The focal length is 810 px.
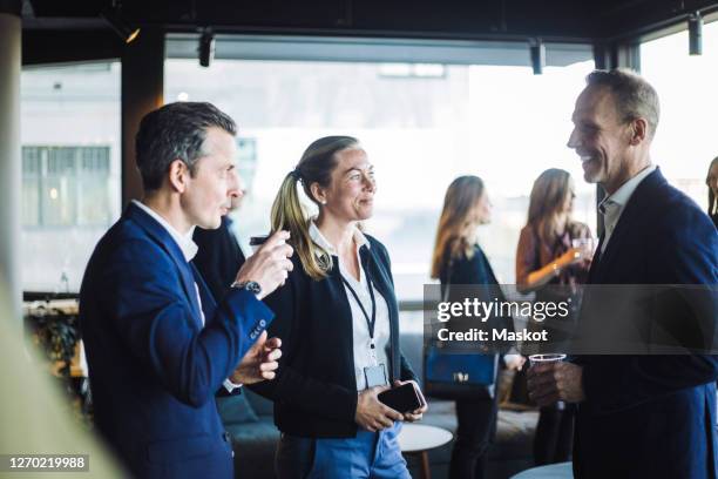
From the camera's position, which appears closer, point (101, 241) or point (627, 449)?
point (101, 241)

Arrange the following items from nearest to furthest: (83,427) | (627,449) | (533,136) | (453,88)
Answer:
(627,449) → (83,427) → (533,136) → (453,88)

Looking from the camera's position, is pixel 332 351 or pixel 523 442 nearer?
pixel 332 351

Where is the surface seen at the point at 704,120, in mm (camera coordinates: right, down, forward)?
(1720, -593, 4020)

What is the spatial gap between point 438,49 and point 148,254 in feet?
12.4

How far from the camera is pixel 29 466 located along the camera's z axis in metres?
2.84

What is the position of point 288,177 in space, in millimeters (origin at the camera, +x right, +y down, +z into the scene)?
(-219, -190, 2490)

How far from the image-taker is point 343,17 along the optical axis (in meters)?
4.62

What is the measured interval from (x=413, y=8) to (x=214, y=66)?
5.81m

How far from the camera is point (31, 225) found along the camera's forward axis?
5.36m

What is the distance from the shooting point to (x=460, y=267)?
4.13m

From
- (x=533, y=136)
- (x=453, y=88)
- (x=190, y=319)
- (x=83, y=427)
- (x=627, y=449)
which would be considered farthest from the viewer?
(x=453, y=88)

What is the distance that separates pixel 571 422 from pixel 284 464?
2.57 metres

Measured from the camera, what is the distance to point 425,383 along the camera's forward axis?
404 cm

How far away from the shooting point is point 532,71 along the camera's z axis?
16.6 feet

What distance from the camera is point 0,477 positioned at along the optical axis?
132 inches

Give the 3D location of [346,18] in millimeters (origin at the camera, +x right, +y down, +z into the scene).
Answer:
(-70, -1264, 4617)

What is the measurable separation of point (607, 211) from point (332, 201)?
801mm

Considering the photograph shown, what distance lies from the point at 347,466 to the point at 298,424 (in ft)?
0.57

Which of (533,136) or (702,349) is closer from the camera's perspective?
(702,349)

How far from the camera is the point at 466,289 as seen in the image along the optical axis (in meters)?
4.09

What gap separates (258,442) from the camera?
4574mm

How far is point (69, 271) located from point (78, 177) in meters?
0.60
